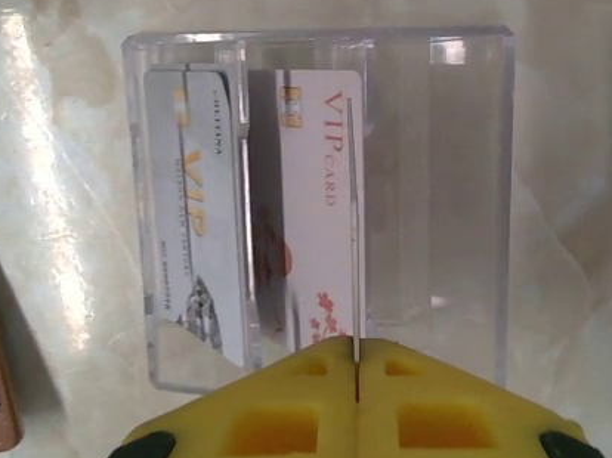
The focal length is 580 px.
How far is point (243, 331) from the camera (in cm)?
16.6
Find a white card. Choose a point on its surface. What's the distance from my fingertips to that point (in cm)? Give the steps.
Where the fingertips would meet: pixel (360, 369), depth ≈ 9.3 cm
White card: pixel (194, 172), depth ≈ 17.0 cm
Ahead = object depth − fingertip depth = 17.0 − 9.3 = 7.7 cm
Right of the fingertips ≈ -4.8 cm
Down from the fingertips ≈ -2.9 cm
Total distance = √(ahead² + right² + down²) = √(7.7² + (-4.8)² + (-2.9)²) = 9.5 cm
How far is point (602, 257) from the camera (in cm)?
20.8
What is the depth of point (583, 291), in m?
0.21
